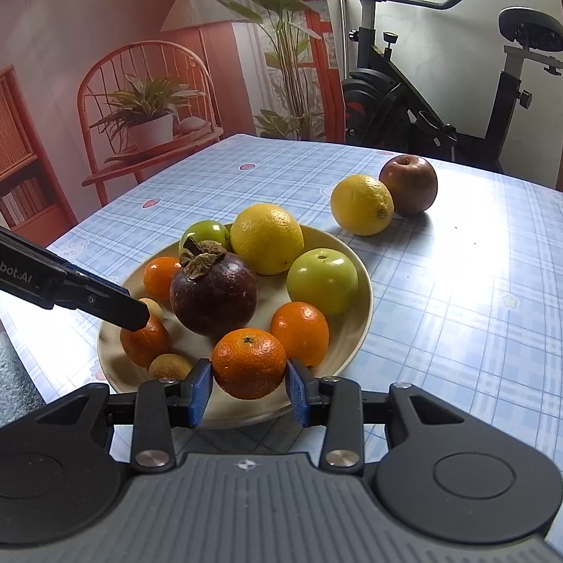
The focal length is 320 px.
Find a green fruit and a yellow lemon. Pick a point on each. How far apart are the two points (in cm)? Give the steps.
Green fruit: pixel (322, 278), depth ≈ 19.4 cm
Yellow lemon: pixel (360, 202), depth ≈ 25.3 cm
Difference in the image plane ≈ 8.2 cm
Depth difference = 25.3 − 19.4 = 5.9 cm
Distance = √(difference in the image plane² + depth difference²) = √(8.2² + 5.9²) = 10.1 cm
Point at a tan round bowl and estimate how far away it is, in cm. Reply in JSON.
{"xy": [226, 411], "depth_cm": 17.1}
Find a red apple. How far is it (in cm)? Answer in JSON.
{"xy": [409, 176], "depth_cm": 26.4}
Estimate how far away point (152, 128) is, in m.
0.84
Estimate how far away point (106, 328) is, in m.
0.22
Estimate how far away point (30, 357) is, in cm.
25.2
